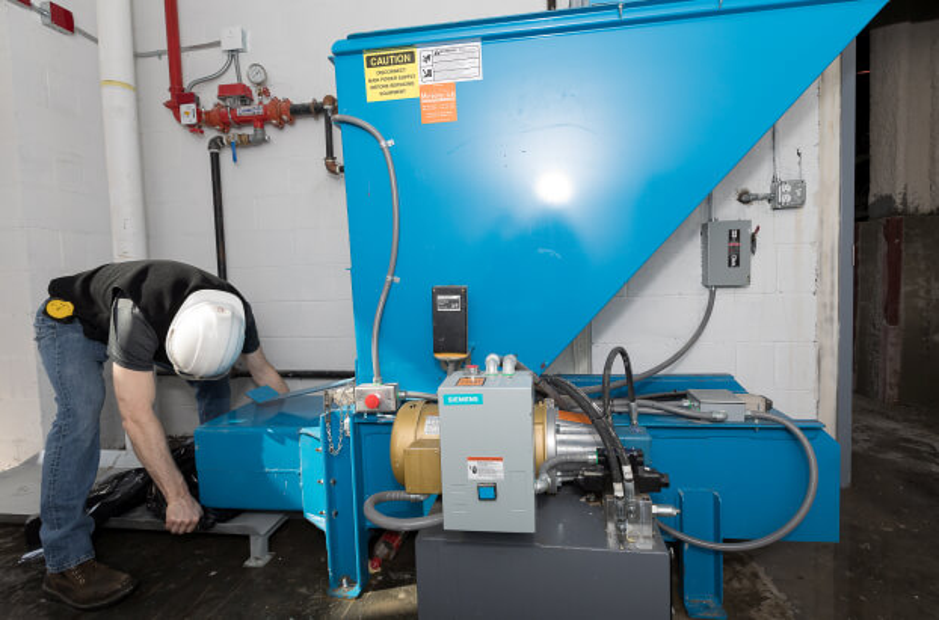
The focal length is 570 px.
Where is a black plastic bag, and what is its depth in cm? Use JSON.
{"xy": [103, 501], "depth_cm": 207.9}
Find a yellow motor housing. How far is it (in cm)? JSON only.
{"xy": [427, 445], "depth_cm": 145.0}
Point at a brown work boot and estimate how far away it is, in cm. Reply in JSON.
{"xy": [89, 586], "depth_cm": 184.2}
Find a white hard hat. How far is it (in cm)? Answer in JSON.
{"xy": [206, 335], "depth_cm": 176.9}
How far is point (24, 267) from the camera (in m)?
2.57
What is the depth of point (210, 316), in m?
1.78
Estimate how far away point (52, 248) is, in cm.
265.2
